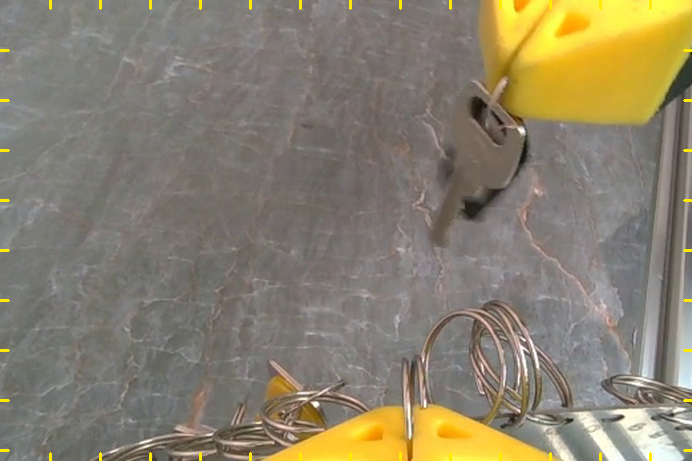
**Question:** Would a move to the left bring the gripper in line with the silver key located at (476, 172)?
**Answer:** No

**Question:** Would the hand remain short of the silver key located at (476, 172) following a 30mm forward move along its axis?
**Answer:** Yes

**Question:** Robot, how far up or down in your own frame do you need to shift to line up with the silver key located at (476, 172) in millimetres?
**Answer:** Measured in the wrist cam image, the silver key located at (476, 172)'s vertical distance from the end effector's aim line is 34mm up.

